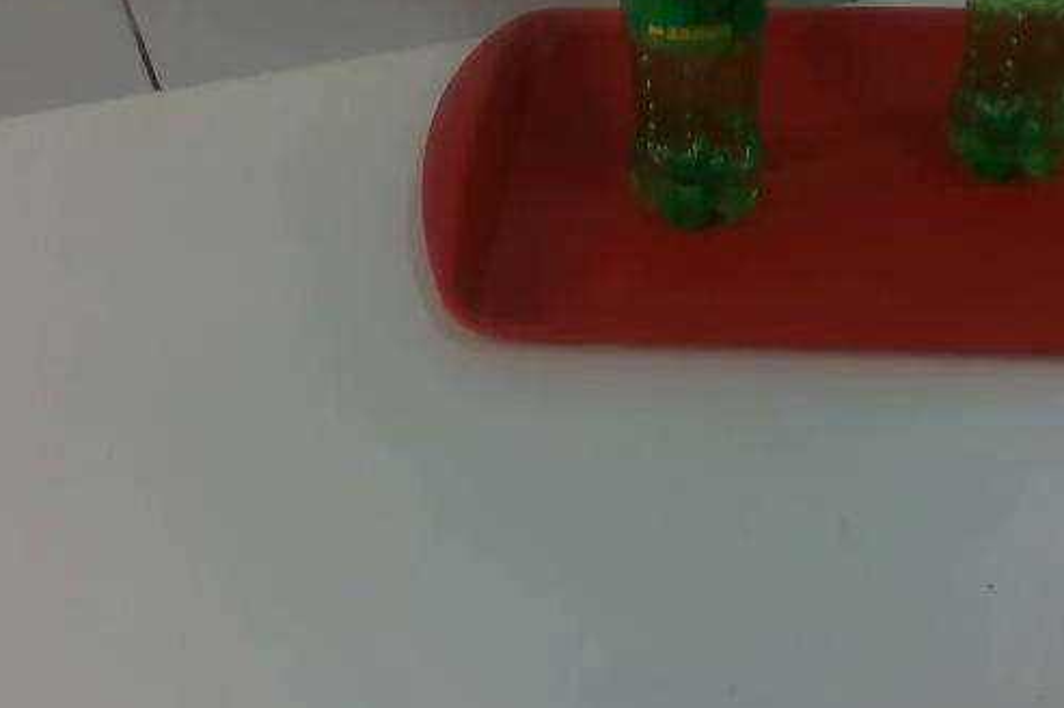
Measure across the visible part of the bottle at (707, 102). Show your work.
Actual size ≈ 5.4 cm
Opposite edges: (637, 102), (758, 102)
Size in the image = 758 - 637 = 121 px
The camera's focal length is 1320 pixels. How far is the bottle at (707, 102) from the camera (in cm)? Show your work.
Distance = focal length * actual size / size in the image = 1320 * 5.4 / 121 = 58.9 cm
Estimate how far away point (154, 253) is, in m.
0.629
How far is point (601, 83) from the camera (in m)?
0.697
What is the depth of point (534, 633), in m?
0.482
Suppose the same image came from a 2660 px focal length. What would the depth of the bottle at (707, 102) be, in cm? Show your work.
Distance = focal length * actual size / size in the image = 2660 * 5.4 / 121 = 118.7 cm
